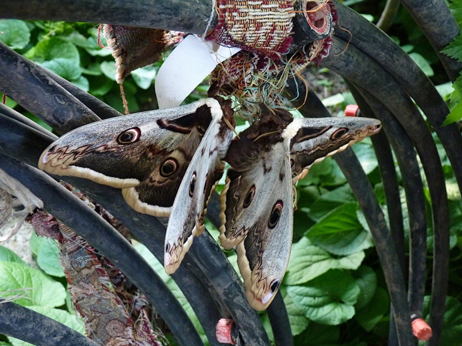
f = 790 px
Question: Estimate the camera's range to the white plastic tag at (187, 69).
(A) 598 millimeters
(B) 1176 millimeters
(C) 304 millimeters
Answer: (C) 304 millimeters

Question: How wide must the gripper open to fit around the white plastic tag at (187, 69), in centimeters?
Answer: 1.6 centimeters

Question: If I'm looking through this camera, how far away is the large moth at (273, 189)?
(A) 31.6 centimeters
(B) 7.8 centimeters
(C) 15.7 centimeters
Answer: (A) 31.6 centimeters

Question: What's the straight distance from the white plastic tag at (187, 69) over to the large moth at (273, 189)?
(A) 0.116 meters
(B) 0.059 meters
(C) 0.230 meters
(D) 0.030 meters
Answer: (B) 0.059 meters

